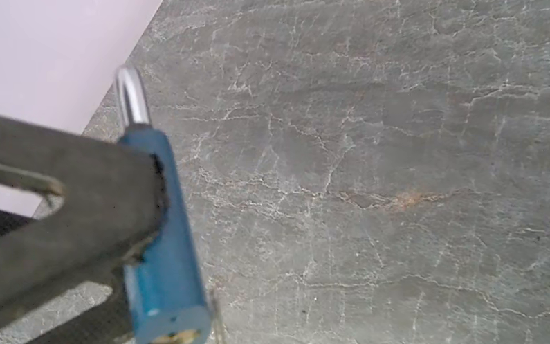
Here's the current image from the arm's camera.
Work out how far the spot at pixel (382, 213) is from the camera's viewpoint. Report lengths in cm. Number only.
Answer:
31.9
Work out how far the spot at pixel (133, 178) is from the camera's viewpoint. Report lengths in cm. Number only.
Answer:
7.8
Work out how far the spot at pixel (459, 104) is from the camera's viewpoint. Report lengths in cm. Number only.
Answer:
32.9
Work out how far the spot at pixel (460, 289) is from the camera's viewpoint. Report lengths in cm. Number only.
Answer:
27.3
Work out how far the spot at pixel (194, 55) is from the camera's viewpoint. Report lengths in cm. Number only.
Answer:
51.7
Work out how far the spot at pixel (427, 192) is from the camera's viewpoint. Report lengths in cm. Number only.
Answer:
31.1
